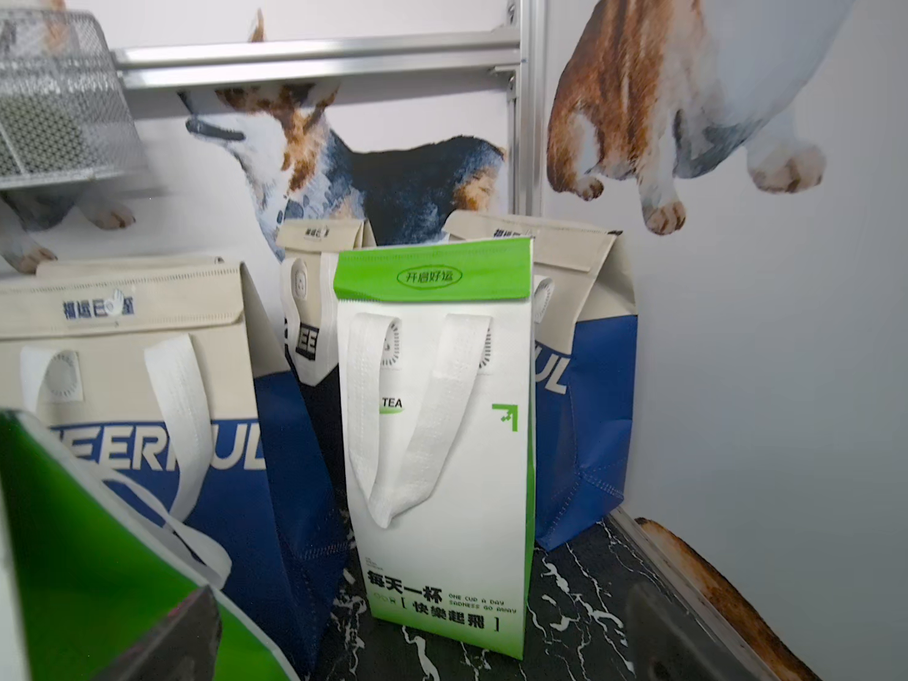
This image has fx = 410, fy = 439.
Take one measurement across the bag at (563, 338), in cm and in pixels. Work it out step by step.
Real span ≈ 27.0 cm
Edges: (528, 218), (613, 508)
Span in pixels = sqrt((613 - 528)^2 + (508 - 218)^2) = 302 px
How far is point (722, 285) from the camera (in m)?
0.311
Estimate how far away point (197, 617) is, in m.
0.080
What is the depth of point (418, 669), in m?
0.297
